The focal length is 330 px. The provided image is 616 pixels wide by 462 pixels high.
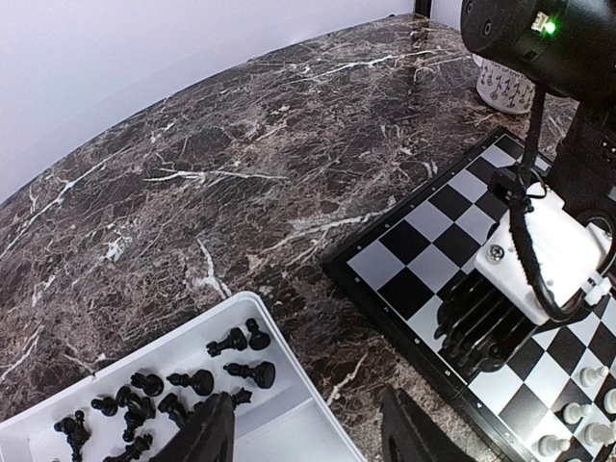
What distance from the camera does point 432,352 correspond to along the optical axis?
20.3cm

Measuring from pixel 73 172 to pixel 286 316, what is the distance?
1.206 ft

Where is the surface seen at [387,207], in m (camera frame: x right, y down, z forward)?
(0.081, -0.023, 0.297)

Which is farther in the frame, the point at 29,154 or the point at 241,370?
the point at 29,154

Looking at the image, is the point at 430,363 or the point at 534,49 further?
the point at 430,363

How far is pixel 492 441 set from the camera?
16.3 cm

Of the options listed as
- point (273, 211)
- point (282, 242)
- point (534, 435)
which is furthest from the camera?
point (273, 211)

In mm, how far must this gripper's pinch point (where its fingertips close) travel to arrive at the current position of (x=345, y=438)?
93

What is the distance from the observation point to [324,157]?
341 mm

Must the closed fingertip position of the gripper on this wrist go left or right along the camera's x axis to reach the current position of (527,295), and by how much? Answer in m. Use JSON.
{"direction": "right", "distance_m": 0.075}

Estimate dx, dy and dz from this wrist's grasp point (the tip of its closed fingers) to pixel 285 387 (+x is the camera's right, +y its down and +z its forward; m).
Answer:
(-0.012, 0.053, 0.120)

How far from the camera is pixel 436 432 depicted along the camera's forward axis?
6.5cm

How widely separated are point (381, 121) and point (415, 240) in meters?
0.18

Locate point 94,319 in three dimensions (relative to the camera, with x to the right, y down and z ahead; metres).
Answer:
(-0.189, 0.080, 0.258)

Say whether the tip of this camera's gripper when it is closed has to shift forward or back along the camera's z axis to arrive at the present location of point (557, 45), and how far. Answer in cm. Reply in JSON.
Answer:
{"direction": "back", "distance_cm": 1.7}

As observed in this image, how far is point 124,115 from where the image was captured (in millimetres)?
465

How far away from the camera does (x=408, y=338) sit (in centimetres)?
21.2

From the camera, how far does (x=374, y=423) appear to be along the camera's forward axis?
195mm

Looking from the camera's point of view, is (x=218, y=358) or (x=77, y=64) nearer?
(x=218, y=358)

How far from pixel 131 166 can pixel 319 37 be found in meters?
0.40

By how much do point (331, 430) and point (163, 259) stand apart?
0.21 m

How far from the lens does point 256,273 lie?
271mm

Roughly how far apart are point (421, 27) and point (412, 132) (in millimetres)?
367

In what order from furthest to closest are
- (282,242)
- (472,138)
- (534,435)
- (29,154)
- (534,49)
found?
(29,154) > (472,138) > (282,242) > (534,435) > (534,49)

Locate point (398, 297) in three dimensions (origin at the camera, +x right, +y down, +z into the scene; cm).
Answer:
(7.2, 4.7, 22.9)

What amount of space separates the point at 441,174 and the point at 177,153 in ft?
0.97

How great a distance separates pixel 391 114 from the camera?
0.38 m
